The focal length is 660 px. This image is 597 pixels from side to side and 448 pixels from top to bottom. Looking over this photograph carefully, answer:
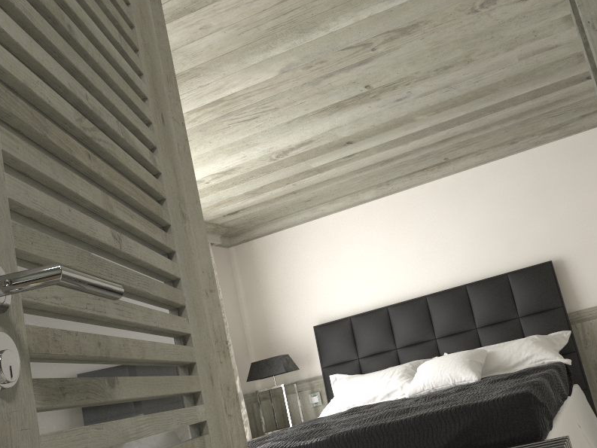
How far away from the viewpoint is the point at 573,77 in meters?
4.69

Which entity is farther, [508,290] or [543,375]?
[508,290]

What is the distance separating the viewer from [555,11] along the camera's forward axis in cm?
368

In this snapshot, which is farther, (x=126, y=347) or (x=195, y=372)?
(x=195, y=372)

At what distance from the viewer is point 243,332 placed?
7.02 m

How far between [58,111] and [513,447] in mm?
2541

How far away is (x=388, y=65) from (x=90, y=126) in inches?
117

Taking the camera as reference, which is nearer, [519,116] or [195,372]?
[195,372]

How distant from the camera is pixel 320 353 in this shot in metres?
6.48

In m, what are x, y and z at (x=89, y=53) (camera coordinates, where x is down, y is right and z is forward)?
(-0.33, -0.39, 1.34)

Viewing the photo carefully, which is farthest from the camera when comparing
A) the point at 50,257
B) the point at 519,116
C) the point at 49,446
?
the point at 519,116

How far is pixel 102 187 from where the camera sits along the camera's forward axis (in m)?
1.28

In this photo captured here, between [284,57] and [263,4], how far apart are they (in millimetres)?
538

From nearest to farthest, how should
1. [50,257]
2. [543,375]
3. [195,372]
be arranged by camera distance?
[50,257], [195,372], [543,375]

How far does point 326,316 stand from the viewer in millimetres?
6636

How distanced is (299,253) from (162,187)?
5.27 metres

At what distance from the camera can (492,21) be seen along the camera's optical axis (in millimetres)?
3662

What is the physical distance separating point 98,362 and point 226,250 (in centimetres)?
617

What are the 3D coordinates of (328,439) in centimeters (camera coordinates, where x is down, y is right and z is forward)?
(112, 16, 340)

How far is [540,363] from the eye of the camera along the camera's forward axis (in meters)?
4.95

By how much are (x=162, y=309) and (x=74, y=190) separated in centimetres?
44

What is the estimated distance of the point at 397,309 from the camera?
619cm

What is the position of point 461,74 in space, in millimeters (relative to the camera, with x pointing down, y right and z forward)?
(-992, 1078, 4288)
